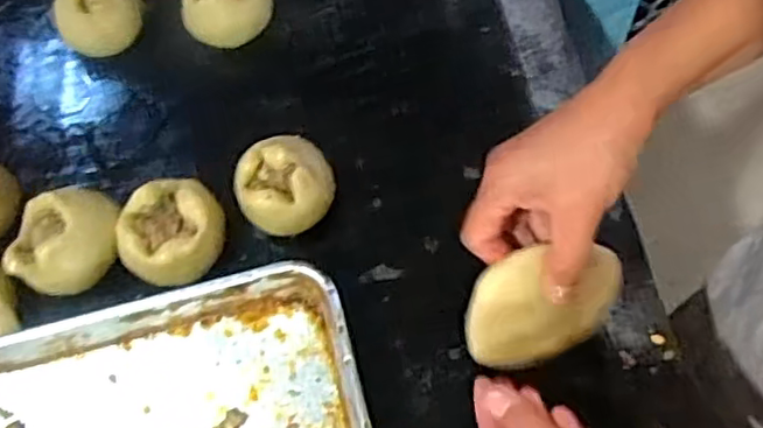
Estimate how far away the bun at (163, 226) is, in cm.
55.8
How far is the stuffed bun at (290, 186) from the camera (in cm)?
56.7
